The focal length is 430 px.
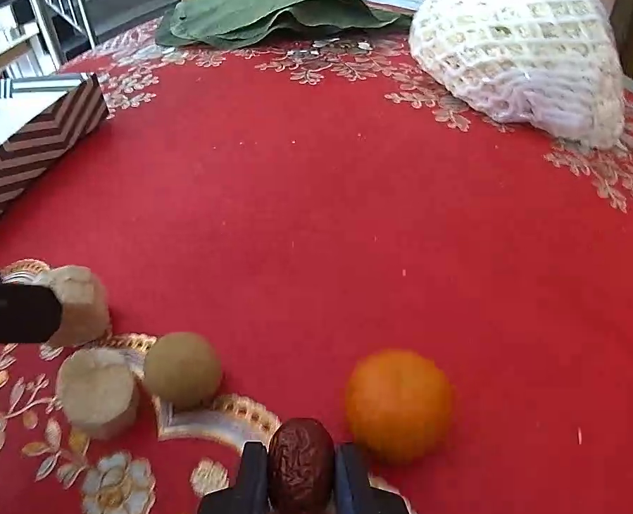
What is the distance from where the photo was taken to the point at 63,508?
109mm

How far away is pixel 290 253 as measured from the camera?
0.180 m

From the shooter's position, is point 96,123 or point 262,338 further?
point 96,123

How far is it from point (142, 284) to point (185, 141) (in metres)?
0.107

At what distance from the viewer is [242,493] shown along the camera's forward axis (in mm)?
91

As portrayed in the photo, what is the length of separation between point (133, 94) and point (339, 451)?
0.988 feet

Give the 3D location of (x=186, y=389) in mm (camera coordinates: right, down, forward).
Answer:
(-40, 39, 123)

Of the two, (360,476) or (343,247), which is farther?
(343,247)

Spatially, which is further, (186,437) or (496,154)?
(496,154)

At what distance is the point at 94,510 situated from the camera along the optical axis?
0.109 m

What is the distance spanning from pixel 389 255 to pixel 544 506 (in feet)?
0.373

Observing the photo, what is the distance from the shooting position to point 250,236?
18.7cm

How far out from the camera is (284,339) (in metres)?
0.153

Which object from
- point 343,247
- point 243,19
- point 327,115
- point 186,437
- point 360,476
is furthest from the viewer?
point 243,19

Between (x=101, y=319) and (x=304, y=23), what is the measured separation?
29.2 centimetres

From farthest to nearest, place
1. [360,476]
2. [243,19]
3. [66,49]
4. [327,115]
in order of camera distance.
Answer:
[66,49], [243,19], [327,115], [360,476]

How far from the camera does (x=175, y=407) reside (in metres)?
0.135

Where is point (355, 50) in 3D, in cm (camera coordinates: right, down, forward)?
(3.3, -17.5, 33.4)

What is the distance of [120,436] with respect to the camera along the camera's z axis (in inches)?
5.00

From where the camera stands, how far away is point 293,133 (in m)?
0.243

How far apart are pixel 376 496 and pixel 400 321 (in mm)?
80

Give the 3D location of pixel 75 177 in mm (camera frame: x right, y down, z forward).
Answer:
(-141, -54, 230)

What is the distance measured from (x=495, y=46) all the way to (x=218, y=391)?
24.5cm
